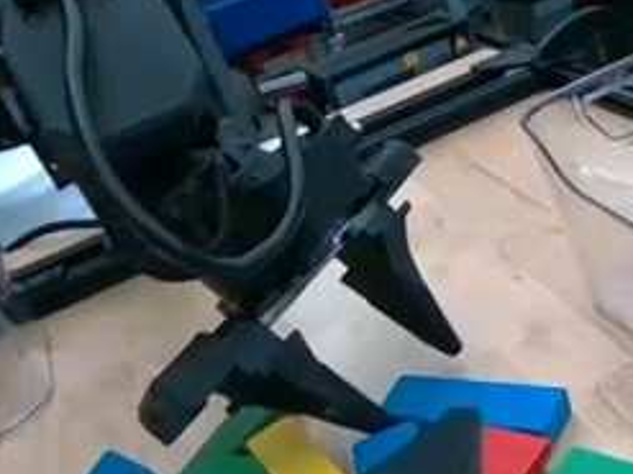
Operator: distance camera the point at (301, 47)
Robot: 3632 mm
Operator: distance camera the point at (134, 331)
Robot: 618 mm
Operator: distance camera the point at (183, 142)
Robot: 337 mm
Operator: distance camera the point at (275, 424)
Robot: 413 mm
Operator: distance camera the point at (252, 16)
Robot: 3575 mm
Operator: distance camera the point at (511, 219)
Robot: 547 mm
